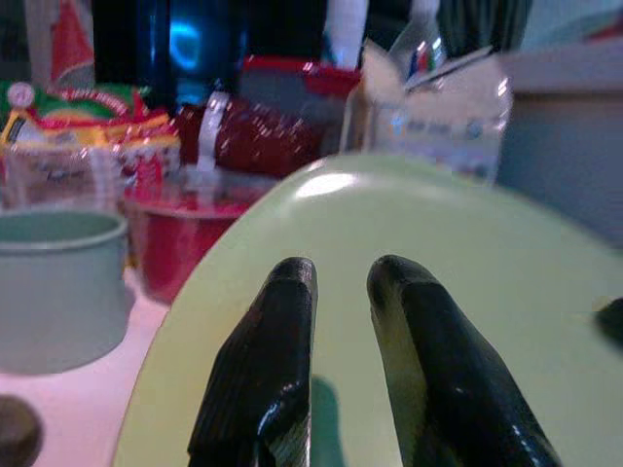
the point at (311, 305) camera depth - 0.080 m
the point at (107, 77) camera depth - 0.477 m
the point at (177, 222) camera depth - 0.300 m
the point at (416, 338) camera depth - 0.067 m
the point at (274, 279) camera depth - 0.083 m
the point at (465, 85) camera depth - 0.411 m
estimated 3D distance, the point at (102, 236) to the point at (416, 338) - 0.222 m
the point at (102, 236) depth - 0.234 m
